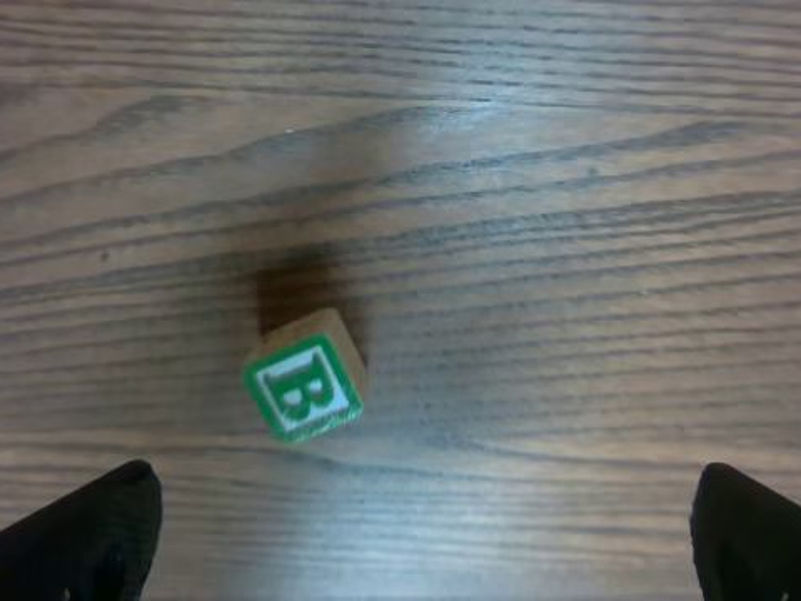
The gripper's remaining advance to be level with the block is 6.8 centimetres.
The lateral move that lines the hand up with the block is 3.4 centimetres left.
